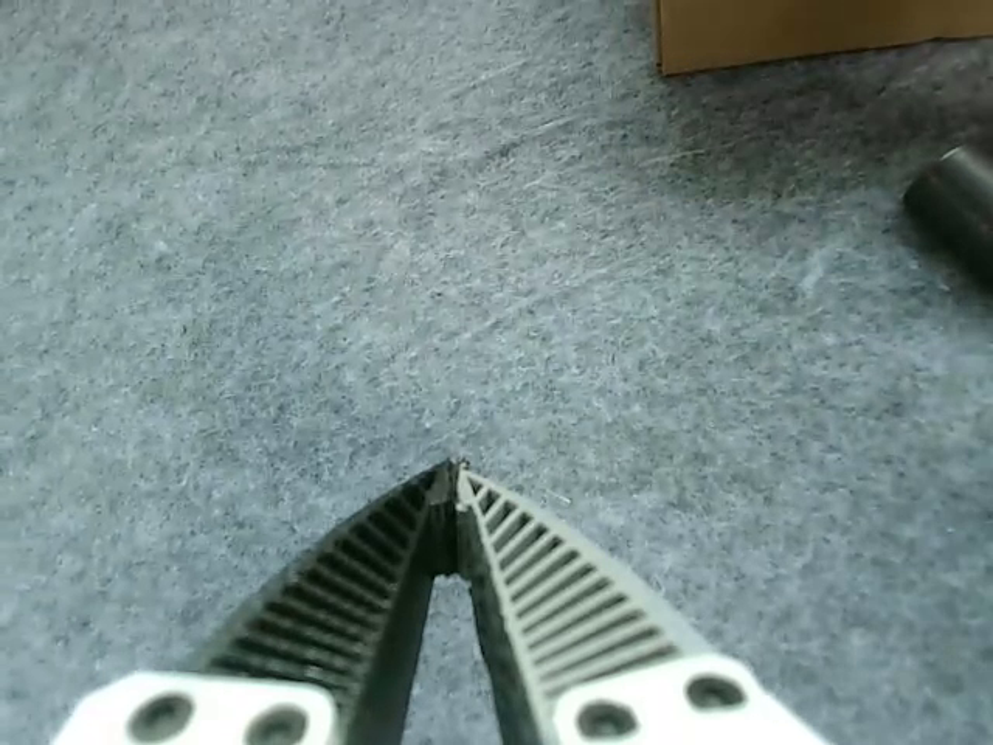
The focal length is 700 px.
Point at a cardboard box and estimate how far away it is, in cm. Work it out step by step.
Pixel: (702, 34)
Edges: (657, 37), (961, 37)
Span in pixels = 961 - 657 = 304 px
Real span ≈ 7.2 cm
Depth = focal length · real span / span in pixels = 700 · 7.2 / 304 = 16.6 cm
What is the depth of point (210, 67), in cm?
23.5
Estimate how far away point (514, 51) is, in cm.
20.3
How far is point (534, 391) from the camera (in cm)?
17.1
